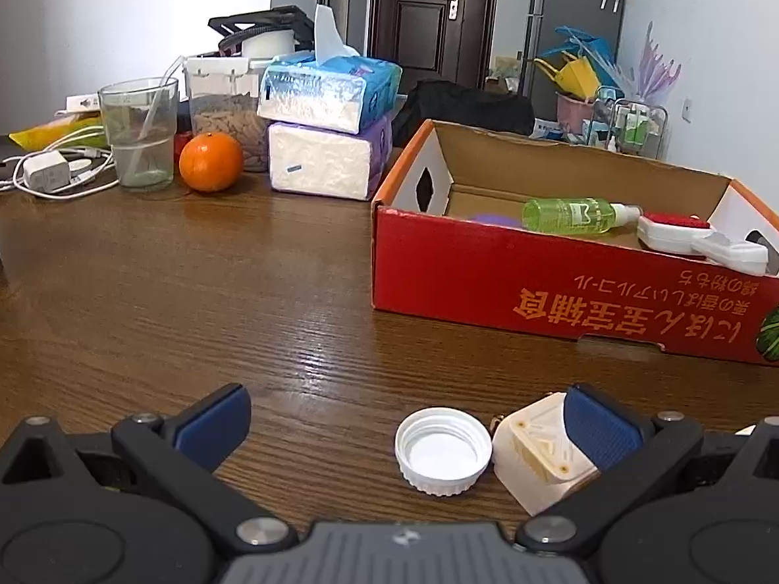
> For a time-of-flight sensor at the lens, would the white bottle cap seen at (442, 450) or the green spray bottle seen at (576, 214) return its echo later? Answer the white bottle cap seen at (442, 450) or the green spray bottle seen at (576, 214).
The green spray bottle
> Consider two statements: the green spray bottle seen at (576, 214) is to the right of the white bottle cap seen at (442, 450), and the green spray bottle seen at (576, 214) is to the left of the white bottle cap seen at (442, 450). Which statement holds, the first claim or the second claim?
The first claim
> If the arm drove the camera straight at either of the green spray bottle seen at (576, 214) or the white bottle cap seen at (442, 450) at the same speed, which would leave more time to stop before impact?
The green spray bottle
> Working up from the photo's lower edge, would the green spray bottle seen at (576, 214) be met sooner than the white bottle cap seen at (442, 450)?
No
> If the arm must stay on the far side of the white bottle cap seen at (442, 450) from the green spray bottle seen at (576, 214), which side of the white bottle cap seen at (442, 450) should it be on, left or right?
Left
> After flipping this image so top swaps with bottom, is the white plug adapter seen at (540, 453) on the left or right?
Right
